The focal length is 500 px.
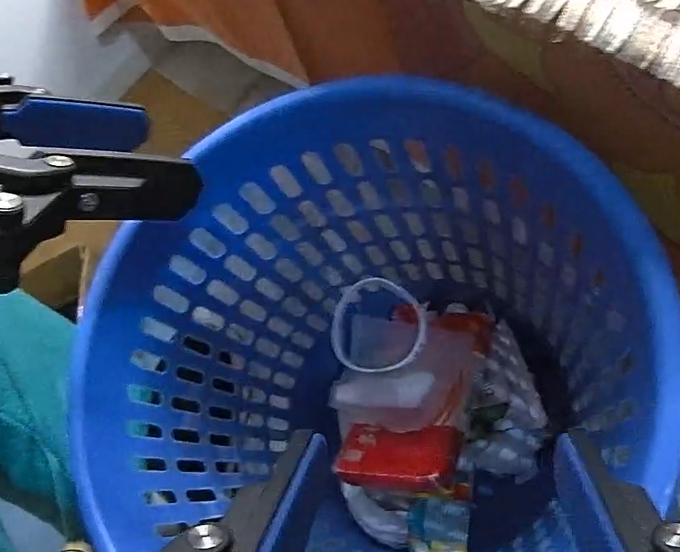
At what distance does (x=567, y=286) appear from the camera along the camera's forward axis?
0.718 ft

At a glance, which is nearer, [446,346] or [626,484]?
[626,484]

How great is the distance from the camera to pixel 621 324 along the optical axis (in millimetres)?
159

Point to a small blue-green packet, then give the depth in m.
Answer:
(440,529), 0.298 m

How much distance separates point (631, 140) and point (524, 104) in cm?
4.3

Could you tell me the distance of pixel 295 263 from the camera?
0.308 metres

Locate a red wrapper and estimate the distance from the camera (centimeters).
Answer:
(399, 457), 28.6 centimeters

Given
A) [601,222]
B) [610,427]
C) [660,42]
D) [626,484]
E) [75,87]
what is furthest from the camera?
[75,87]

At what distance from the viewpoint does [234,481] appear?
0.276m

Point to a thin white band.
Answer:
(379,328)

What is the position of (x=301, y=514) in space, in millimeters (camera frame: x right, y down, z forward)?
(-9, 47, 92)

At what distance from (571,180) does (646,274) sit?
0.143 feet

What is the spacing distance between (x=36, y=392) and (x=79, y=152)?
0.764ft

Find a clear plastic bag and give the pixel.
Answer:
[388,396]

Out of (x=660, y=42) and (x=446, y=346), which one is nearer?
(x=660, y=42)

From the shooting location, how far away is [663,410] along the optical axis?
4.52 inches

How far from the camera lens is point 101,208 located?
0.406ft

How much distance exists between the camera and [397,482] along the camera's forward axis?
0.912 feet

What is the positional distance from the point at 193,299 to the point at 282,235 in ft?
0.203

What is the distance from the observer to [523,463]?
314mm

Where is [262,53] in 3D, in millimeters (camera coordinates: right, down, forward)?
(-70, -182, 382)
